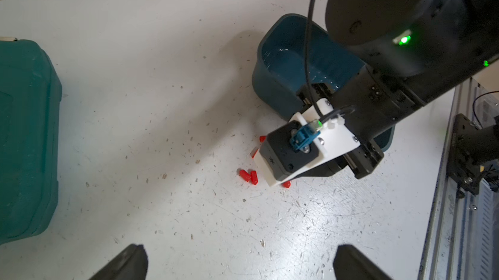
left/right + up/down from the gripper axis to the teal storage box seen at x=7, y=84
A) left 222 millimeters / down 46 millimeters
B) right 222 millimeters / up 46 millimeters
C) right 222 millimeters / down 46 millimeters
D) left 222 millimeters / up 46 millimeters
D
